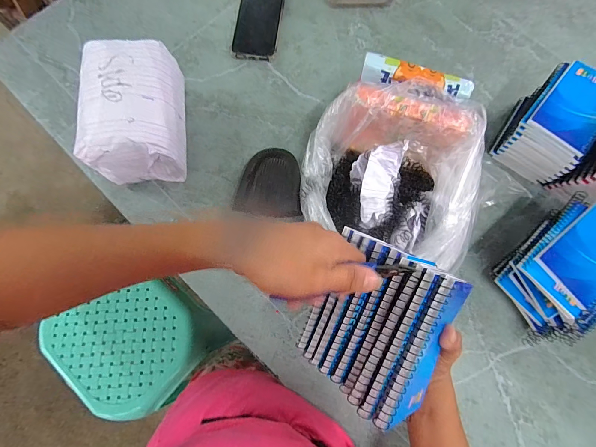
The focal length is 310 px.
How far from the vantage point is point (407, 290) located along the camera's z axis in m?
0.25

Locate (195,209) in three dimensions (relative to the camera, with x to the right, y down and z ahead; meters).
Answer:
(-0.156, -0.023, 0.474)

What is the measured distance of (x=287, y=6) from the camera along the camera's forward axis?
56.7 centimetres

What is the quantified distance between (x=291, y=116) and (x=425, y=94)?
0.699ft

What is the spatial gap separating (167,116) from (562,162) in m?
0.55

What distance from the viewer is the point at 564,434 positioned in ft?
1.34

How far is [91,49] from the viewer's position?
0.42 m

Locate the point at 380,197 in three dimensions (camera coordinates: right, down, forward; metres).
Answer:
(0.107, -0.035, 0.392)

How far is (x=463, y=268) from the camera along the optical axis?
456 mm

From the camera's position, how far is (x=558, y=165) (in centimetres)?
42.4

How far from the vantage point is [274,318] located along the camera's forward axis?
0.44m

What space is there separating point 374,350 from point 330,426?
188mm

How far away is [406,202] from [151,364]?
0.62 meters

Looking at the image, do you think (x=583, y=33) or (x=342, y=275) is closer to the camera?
(x=342, y=275)

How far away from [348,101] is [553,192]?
37.0 centimetres

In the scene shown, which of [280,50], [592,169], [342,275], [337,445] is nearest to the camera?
[342,275]

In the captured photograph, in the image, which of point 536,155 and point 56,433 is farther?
point 56,433

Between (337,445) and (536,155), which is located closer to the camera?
(337,445)

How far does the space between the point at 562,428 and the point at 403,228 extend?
33.7 cm

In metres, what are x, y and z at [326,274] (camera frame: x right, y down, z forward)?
(0.021, 0.035, 0.215)

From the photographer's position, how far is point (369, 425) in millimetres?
409

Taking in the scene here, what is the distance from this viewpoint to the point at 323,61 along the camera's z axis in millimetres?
536

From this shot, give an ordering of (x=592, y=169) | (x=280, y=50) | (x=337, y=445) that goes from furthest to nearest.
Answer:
(x=280, y=50)
(x=592, y=169)
(x=337, y=445)
